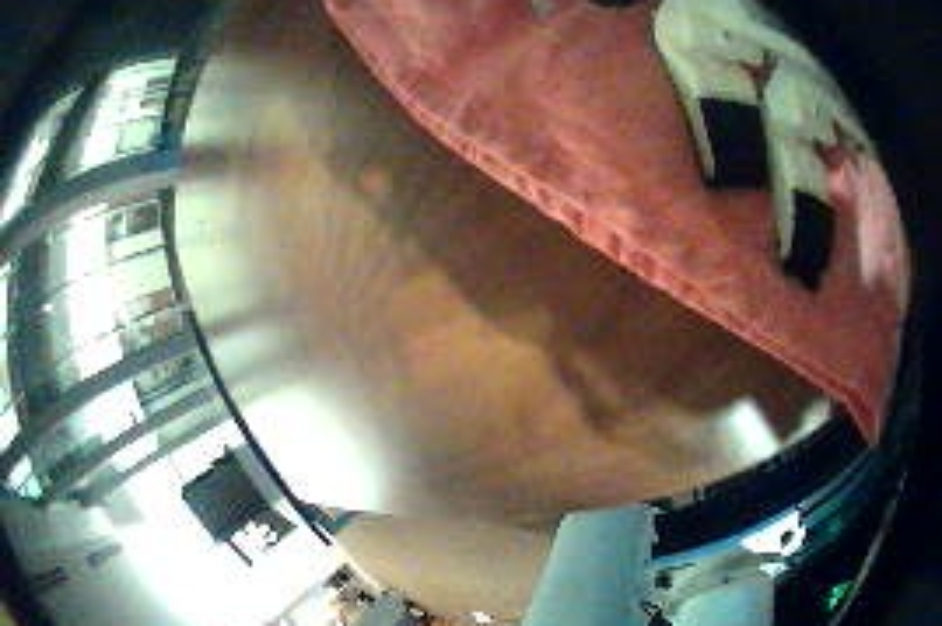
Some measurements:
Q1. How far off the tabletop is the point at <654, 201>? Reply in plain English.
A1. Its height is 0.0 cm.

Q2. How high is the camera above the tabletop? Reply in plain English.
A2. The camera is at 6.9 cm.

